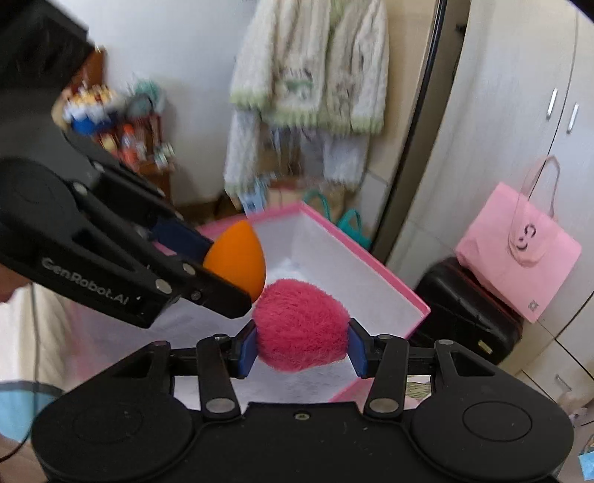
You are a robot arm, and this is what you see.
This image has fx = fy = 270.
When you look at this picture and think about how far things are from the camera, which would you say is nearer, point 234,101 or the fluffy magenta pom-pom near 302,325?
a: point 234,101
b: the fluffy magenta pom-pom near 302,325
b
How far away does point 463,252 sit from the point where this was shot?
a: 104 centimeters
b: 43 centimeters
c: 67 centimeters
c
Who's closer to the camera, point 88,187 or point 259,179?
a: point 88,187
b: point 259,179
a
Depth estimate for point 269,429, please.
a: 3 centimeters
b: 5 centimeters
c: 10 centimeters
b
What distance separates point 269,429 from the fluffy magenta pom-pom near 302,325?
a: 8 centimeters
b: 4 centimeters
a
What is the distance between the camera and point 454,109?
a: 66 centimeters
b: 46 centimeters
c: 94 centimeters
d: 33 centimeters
a
